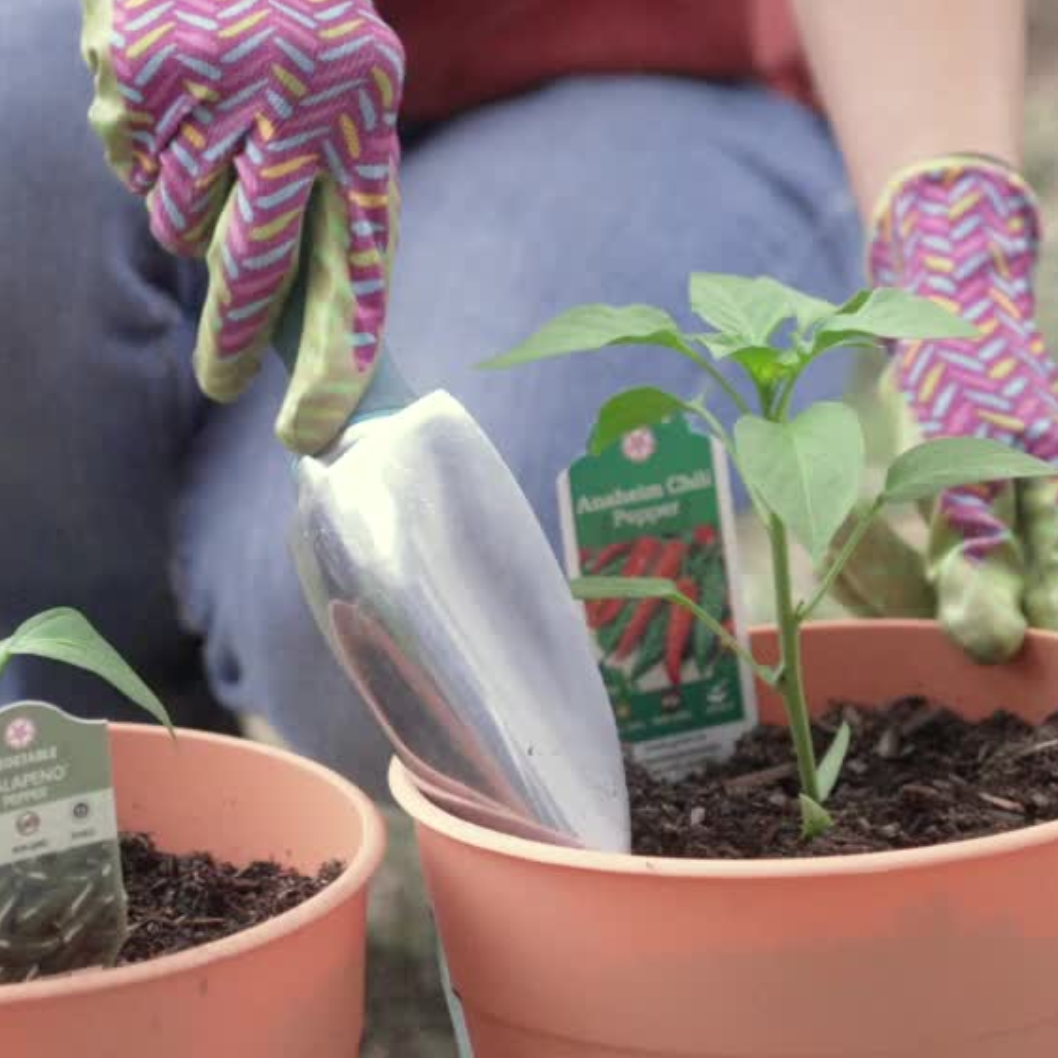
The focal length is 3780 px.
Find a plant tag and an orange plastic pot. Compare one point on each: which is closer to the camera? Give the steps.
Plant tag: pixel (658, 635), depth ≈ 129.7 cm
Orange plastic pot: pixel (864, 913), depth ≈ 107.9 cm
Depths: 107.9 < 129.7
Answer: orange plastic pot
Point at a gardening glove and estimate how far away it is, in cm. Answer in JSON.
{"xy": [223, 61], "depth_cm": 115.7}
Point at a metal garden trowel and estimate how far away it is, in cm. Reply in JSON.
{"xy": [456, 618], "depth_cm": 115.6}
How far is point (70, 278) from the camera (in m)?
1.453
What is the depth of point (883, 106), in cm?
142.8
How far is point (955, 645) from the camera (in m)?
1.310
